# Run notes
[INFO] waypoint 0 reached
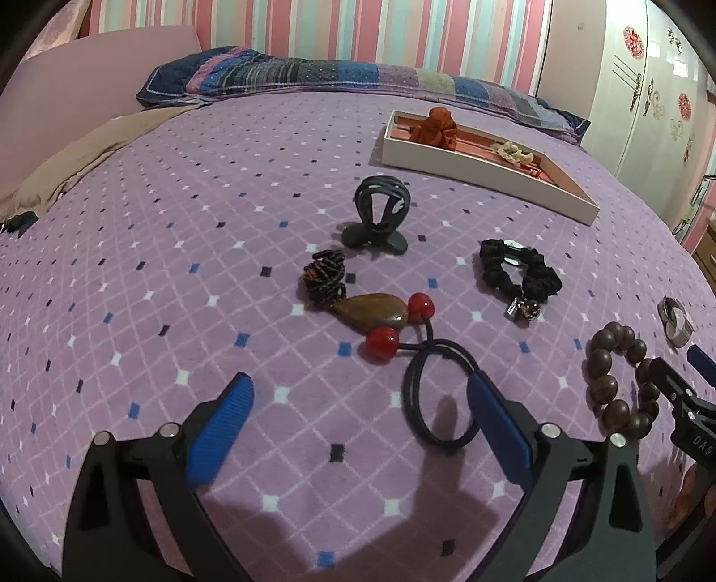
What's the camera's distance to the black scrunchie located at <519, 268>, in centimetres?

19.2

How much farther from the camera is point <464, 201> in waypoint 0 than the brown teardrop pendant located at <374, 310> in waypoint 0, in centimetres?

12.0

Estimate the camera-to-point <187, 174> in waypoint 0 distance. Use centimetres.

27.3

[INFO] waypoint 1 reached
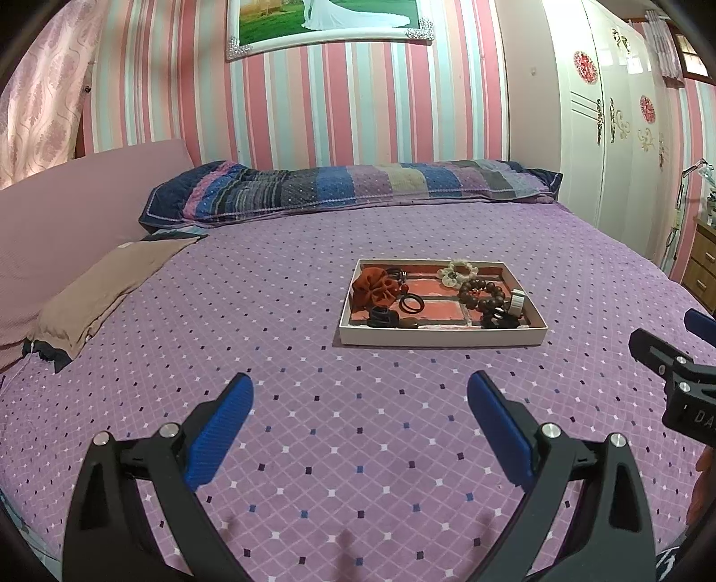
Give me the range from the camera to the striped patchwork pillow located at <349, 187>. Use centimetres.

113.7

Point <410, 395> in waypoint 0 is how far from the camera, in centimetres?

12.1

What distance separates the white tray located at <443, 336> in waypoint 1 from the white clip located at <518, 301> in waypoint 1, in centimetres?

14.7

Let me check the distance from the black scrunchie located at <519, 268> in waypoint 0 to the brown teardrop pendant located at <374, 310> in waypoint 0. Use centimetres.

13.2

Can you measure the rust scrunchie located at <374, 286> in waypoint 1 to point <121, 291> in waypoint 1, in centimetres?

74.3

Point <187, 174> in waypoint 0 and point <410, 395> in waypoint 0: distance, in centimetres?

34.3

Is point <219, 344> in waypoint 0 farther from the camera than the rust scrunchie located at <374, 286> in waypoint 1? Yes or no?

No.

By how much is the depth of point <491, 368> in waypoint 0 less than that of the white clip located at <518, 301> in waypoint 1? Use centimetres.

26.4

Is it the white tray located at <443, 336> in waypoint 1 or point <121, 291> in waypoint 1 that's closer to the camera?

white tray located at <443, 336> in waypoint 1

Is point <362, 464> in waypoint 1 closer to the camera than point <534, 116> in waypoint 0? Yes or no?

Yes.

